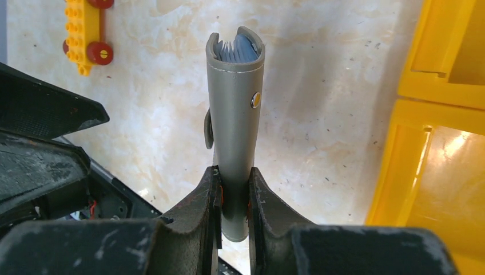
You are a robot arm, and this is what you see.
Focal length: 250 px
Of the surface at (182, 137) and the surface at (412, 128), the surface at (412, 128) is higher.
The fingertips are four inches off the table.
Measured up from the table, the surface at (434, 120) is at two inches.
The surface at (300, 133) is zero inches above the table.
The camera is nine inches above the table.
